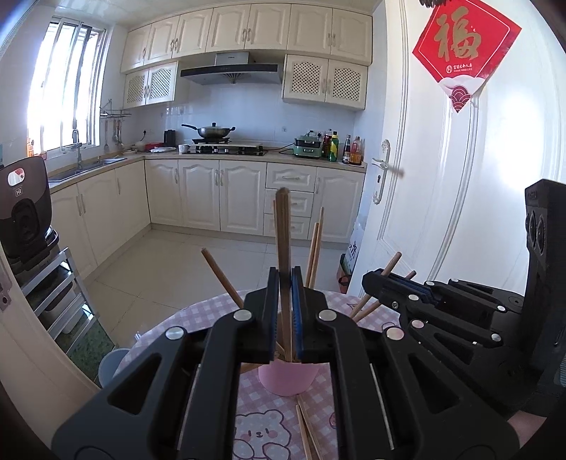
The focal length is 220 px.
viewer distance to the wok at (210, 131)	6.0 feet
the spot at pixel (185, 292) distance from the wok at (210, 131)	4.6 feet
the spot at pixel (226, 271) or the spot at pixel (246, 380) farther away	the spot at pixel (226, 271)
